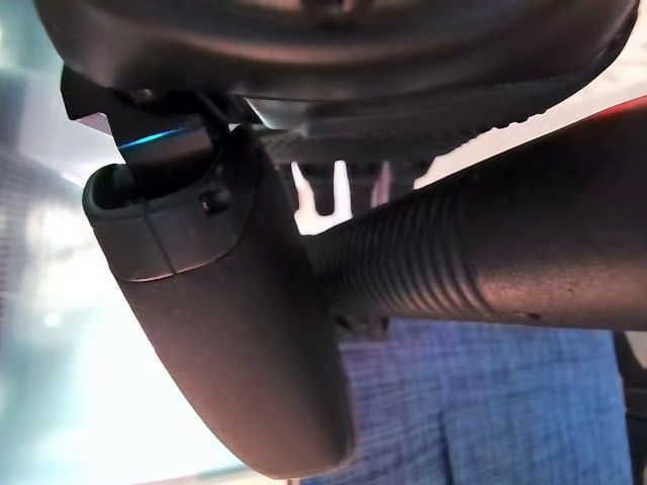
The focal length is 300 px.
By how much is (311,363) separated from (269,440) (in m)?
0.02

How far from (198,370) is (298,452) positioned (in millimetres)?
33

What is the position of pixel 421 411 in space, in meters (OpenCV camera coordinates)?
(0.060, 0.096, 0.187)

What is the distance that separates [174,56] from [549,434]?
0.31 meters

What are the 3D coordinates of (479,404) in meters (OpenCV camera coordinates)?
(0.106, 0.102, 0.207)

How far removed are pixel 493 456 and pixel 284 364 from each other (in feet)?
0.69

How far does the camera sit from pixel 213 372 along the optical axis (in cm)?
6.5

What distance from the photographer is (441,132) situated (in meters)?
0.07

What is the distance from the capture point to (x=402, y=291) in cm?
7.8

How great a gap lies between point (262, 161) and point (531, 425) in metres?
0.27

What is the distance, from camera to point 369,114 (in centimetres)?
6.0

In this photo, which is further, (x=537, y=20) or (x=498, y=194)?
(x=498, y=194)

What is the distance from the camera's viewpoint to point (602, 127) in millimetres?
53

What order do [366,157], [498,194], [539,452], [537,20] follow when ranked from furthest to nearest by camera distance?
[539,452] > [366,157] > [498,194] > [537,20]

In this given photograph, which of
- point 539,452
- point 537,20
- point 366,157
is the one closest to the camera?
point 537,20

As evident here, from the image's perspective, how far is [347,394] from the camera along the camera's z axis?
3.24 inches

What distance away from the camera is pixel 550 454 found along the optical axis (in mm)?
222

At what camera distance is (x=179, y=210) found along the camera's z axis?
5.3 cm

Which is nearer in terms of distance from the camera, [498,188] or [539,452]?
[498,188]

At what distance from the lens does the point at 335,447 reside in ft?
0.26

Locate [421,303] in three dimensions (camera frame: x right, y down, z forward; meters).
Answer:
(0.026, 0.013, 0.079)

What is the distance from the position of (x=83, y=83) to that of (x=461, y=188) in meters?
0.08
